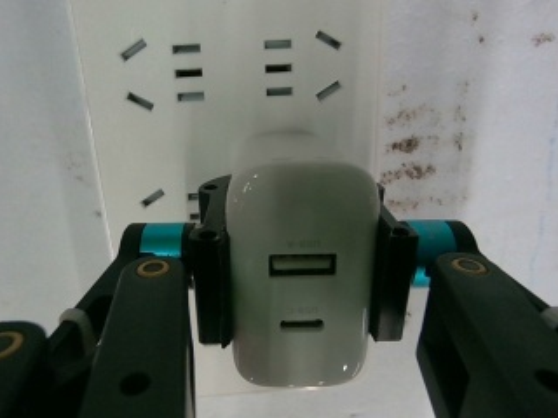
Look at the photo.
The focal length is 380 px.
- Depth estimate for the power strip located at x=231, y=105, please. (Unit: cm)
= 10.8
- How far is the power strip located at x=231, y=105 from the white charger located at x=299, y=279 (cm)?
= 5.4
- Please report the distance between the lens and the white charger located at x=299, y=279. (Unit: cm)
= 8.6
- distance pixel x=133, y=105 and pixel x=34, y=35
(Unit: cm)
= 5.1
